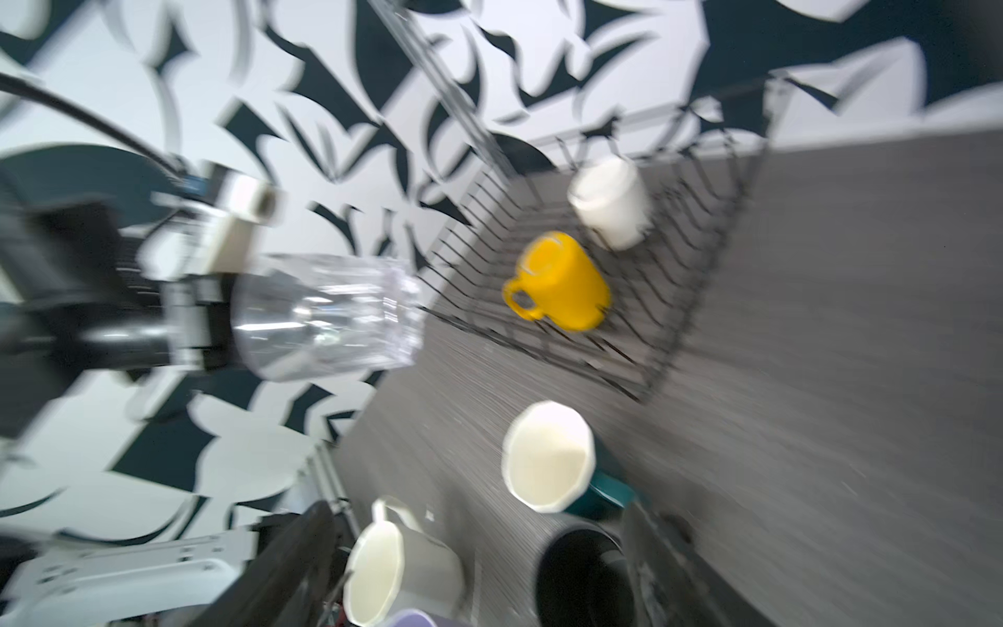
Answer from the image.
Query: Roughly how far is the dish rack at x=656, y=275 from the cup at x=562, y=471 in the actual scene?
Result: 27 centimetres
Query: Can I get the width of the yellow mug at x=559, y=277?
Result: 9 centimetres
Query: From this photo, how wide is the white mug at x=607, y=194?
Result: 9 centimetres
